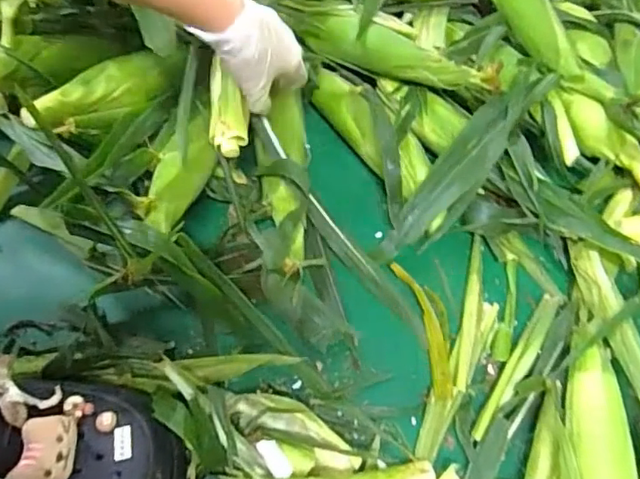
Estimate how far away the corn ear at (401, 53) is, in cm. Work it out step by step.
Edges: (310, 9), (471, 87)
Physical span ≈ 21.7 cm
Span in pixels = √((471 − 310)² + (87 − 9)²) = 179 px
Focal length ≈ 530 px
Distance = focal length × physical span / span in pixels = 530 × 21.7 / 179 = 64.3 cm
